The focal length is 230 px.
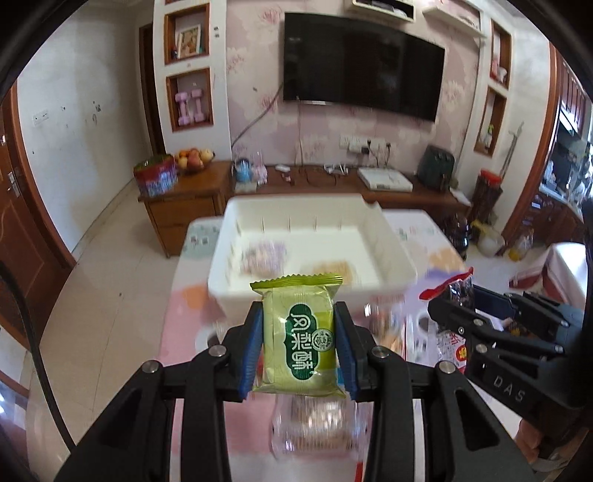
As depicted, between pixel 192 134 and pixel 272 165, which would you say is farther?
pixel 272 165

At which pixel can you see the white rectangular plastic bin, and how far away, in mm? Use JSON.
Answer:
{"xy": [386, 237], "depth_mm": 420}

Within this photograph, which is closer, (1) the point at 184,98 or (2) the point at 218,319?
(2) the point at 218,319

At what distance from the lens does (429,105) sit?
1.15 meters

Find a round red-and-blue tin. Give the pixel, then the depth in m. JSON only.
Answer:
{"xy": [155, 176], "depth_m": 0.945}

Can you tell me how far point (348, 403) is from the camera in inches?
9.00

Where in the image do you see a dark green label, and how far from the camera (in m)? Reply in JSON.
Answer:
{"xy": [297, 334], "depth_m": 0.104}

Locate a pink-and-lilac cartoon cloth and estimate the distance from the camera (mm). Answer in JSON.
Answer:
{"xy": [193, 326], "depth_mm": 344}

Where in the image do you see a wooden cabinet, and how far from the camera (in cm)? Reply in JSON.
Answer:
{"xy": [185, 197], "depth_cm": 106.4}

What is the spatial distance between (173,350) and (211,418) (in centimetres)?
34.0

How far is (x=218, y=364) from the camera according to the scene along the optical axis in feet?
0.22

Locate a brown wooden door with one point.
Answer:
(17, 208)

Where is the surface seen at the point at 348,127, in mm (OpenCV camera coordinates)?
(360, -835, 1353)

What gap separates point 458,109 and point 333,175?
1.22 metres

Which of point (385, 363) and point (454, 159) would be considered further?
point (454, 159)

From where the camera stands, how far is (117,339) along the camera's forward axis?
90.9 centimetres

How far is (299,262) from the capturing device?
45.6 cm

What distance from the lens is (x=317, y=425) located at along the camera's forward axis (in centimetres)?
20.8

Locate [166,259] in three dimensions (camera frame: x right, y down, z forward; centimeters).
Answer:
(-85.5, 5.6, 135.5)

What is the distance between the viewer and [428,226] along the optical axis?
562mm

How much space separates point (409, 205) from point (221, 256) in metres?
1.32

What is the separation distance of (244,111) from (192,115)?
0.34 metres

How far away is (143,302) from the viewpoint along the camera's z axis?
1103 millimetres
